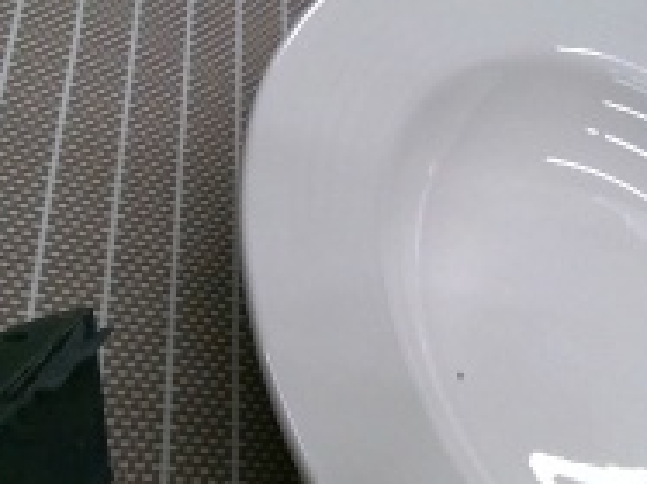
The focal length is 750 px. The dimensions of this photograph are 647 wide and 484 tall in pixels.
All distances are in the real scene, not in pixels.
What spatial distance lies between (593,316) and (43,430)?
0.151 m

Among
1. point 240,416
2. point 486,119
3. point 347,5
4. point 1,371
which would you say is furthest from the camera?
point 486,119

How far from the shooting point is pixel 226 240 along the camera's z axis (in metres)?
0.162

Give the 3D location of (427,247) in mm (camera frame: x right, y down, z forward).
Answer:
(23, 1, 166)

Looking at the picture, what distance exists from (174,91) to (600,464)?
131 mm

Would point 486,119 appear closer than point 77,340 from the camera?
No

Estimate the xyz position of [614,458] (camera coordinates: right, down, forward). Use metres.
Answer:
(0.067, 0.050, 0.168)

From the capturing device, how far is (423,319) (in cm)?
15.6

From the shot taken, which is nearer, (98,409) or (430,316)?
(98,409)

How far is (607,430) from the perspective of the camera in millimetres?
172

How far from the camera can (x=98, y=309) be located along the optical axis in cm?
14.3

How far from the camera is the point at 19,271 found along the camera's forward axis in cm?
14.1

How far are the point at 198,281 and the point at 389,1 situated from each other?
0.074 metres

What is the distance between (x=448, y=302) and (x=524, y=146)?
5.0cm

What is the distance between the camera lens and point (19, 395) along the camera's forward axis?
2.82 inches

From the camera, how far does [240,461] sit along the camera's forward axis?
13.6 centimetres

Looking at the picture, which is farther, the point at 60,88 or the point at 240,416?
the point at 60,88

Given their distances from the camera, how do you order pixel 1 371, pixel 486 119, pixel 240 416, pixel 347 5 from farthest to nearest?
1. pixel 486 119
2. pixel 347 5
3. pixel 240 416
4. pixel 1 371

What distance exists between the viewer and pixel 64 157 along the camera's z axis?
158 mm

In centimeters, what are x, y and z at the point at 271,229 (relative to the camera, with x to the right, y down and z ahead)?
(-0.8, -0.2, 12.0)

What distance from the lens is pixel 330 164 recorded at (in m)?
0.138

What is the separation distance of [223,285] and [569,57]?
0.364 feet

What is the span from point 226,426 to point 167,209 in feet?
0.161
